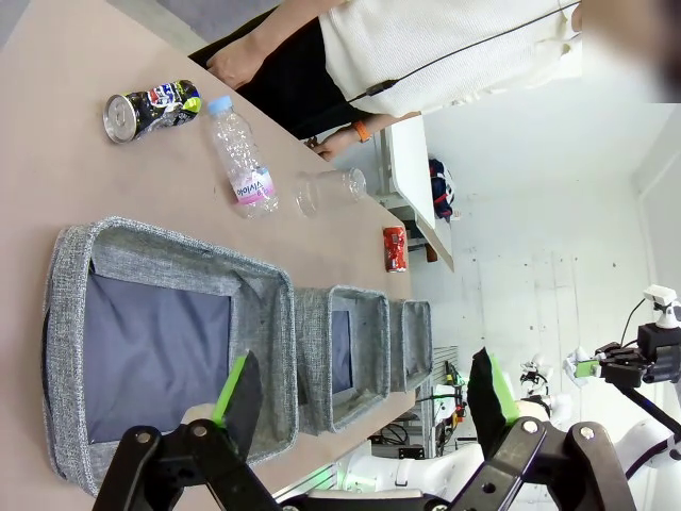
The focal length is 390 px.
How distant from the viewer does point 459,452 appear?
95.6 centimetres

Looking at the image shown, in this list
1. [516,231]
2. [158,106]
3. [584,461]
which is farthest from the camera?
[516,231]

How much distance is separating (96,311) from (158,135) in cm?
21.3

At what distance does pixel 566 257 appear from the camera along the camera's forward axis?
10.441ft

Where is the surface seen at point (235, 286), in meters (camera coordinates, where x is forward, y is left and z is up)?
(0.478, 0.141, -0.032)

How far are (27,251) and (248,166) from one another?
0.30 meters

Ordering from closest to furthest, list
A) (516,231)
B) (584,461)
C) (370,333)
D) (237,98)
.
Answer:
1. (584,461)
2. (237,98)
3. (370,333)
4. (516,231)

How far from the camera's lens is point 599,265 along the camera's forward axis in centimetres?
301.3

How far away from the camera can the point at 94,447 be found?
267 millimetres

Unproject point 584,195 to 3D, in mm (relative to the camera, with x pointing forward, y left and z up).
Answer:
(3155, -2269, 628)

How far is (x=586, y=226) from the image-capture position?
122.63 inches

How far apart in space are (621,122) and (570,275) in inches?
61.65

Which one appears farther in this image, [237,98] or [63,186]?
[237,98]

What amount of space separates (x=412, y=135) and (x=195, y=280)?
56.95 inches

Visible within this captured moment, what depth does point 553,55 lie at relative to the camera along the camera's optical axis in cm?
59.6

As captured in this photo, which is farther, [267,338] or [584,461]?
[267,338]

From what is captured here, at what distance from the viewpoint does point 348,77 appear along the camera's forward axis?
0.71 meters

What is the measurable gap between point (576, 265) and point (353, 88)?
126.52 inches

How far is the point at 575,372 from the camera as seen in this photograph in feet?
1.61

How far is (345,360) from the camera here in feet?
2.46

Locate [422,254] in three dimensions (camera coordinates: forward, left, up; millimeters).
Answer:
(3892, -784, 66)

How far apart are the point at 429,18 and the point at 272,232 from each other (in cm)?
46.5

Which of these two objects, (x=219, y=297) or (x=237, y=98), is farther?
(x=237, y=98)
